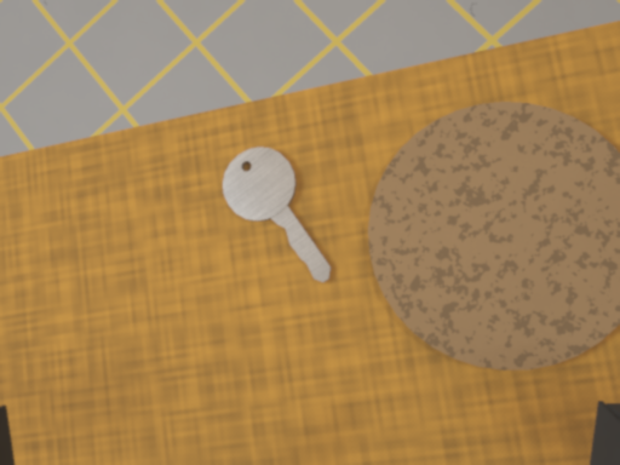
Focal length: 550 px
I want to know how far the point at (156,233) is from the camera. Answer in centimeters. 21.2 centimeters
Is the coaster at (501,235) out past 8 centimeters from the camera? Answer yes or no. Yes
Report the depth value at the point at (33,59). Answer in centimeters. 23.3 centimeters
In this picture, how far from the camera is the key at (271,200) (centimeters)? 20.2 centimeters
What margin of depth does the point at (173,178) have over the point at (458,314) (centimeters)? 3.0 centimeters
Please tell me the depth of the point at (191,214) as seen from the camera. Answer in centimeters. 21.0 centimeters
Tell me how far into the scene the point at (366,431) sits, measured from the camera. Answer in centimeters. 18.9 centimeters
